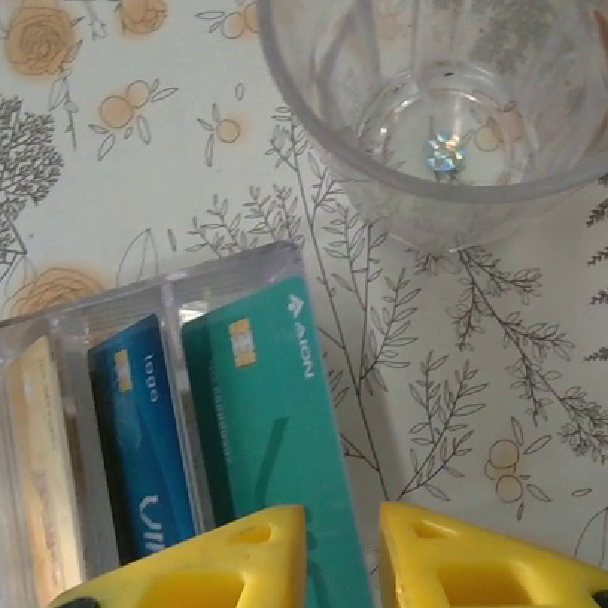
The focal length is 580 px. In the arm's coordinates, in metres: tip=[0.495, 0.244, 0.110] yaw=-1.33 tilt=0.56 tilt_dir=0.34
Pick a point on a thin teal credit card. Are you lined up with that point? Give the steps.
Thin teal credit card: at (273, 452)
Going straight down, the gripper lands at: (350, 493)
Gap right in the image ≈ -0.018 m
Gap up in the image ≈ 0.009 m
Image right, in the arm's axes = (cos(yaw), sin(yaw)) = (cos(-1.33), sin(-1.33)) = (0.238, -0.971)
Image up, in the arm's axes = (-sin(yaw), cos(yaw)) = (0.971, 0.238)
Move = gap right · image right + gap up · image up = -0.018 · (0.238, -0.971) + 0.009 · (0.971, 0.238) = (0.004, 0.020) m
Target = tip + move = (0.495, 0.244) + (0.004, 0.020) = (0.499, 0.264) m
Distance to move = √(0.004² + 0.020²) = 0.02040 m
Lined up (within 0.02 m)? 0.02040 ≥ 0.02, so no
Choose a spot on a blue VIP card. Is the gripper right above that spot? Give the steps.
Blue VIP card: at (127, 365)
Going straight down, the gripper lands at: (350, 493)
Gap right in the image ≈ -0.059 m
Gap up in the image ≈ 0.029 m
Image right, in the arm's axes = (cos(yaw), sin(yaw)) = (cos(-1.33), sin(-1.33)) = (0.238, -0.971)
Image up, in the arm's axes = (-sin(yaw), cos(yaw)) = (0.971, 0.238)
Move = gap right · image right + gap up · image up = -0.059 · (0.238, -0.971) + 0.029 · (0.971, 0.238) = (0.014, 0.064) m
Target = tip + move = (0.495, 0.244) + (0.014, 0.064) = (0.509, 0.308) m
Distance to move = √(0.014² + 0.064²) = 0.066 m
Lined up (within 0.02 m)? 0.066 ≥ 0.02, so no
